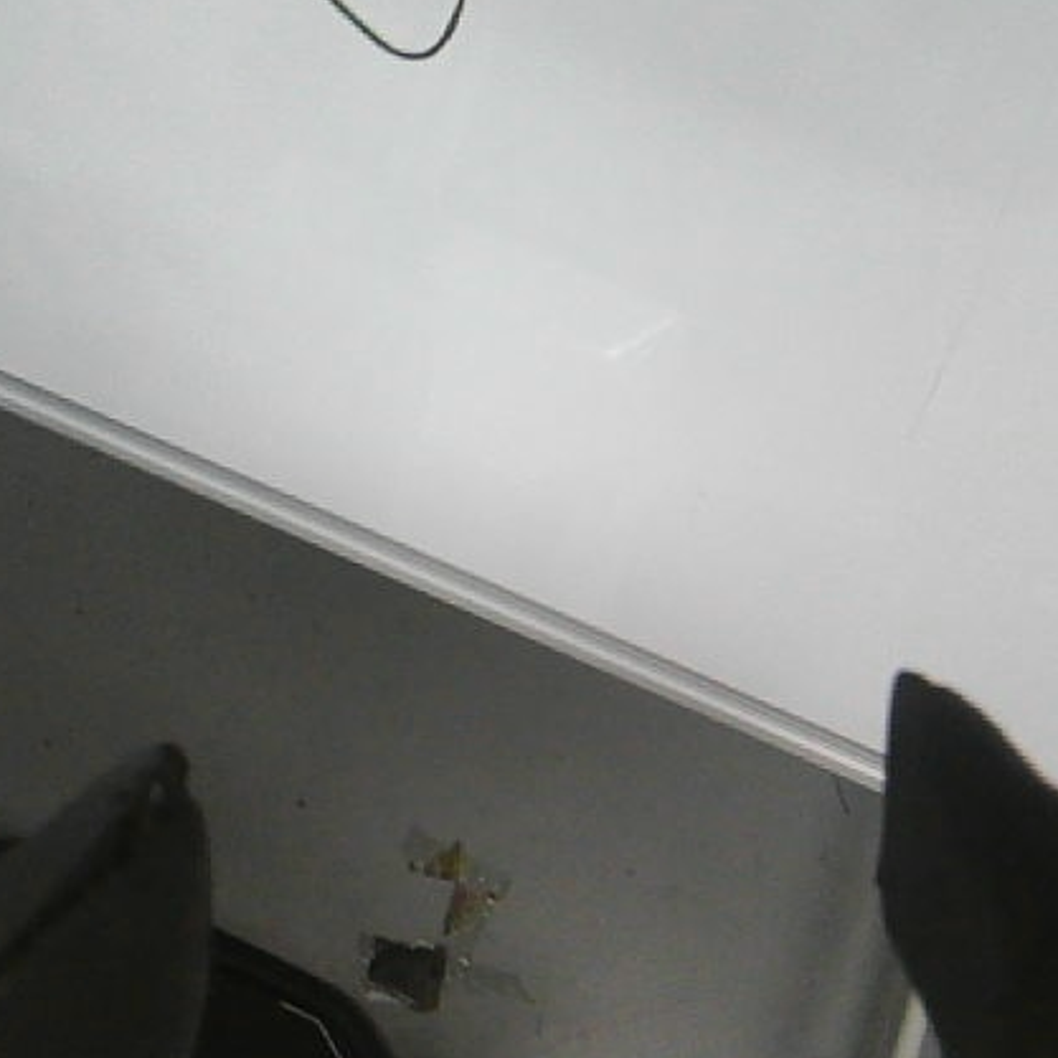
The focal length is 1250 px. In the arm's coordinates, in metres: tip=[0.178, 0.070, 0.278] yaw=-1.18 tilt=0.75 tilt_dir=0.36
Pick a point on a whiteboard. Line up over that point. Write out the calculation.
Whiteboard: at (863, 282)
Spot straight below the gripper: (521, 987)
Error right in the picture ≈ 0.096 m
Error up in the picture ≈ 0.172 m
Picture right, in the arm's axes = (cos(yaw), sin(yaw)) = (cos(-1.18), sin(-1.18)) = (0.381, -0.925)
Picture up, in the arm's axes = (-sin(yaw), cos(yaw)) = (0.925, 0.381)
Move = error right × picture right + error up × picture up = 0.096 × (0.381, -0.925) + 0.172 × (0.925, 0.381) = (0.196, -0.023) m
New position = tip + move = (0.178, 0.070) + (0.196, -0.023) = (0.374, 0.047) m
Length of the move = √(0.196² + (-0.023)²) = 0.197 m
Lined up before moving (within 0.02 m)? 0.197 ≥ 0.02, so no
